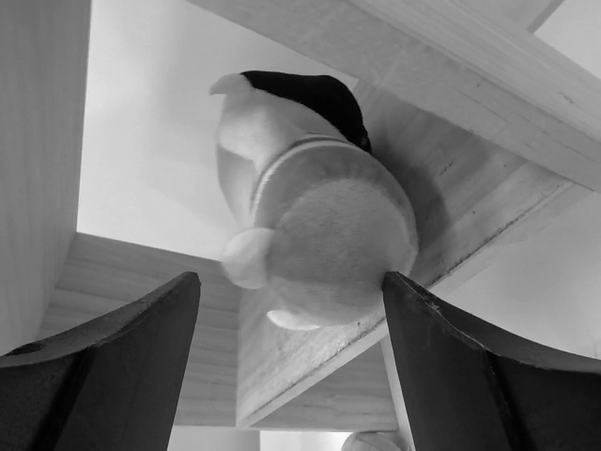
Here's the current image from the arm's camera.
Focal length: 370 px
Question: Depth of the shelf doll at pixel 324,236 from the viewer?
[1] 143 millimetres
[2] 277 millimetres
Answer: 1

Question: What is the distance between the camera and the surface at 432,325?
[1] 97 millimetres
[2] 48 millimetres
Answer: 1

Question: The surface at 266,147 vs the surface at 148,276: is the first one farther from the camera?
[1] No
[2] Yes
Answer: 1

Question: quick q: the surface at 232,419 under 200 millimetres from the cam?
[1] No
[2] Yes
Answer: 1

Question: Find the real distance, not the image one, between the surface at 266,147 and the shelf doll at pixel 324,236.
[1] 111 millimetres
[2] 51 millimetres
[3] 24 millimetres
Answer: 2

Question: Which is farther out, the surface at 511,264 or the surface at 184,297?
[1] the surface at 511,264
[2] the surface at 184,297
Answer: 1

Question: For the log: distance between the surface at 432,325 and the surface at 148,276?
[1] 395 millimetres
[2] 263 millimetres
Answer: 1

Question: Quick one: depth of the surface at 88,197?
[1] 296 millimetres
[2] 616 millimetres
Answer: 2

